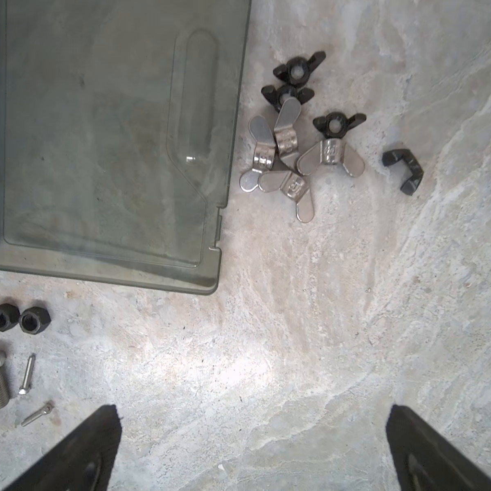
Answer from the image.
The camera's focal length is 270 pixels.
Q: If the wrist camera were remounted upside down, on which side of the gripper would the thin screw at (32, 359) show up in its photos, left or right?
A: right
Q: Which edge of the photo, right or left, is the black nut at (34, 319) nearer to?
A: left
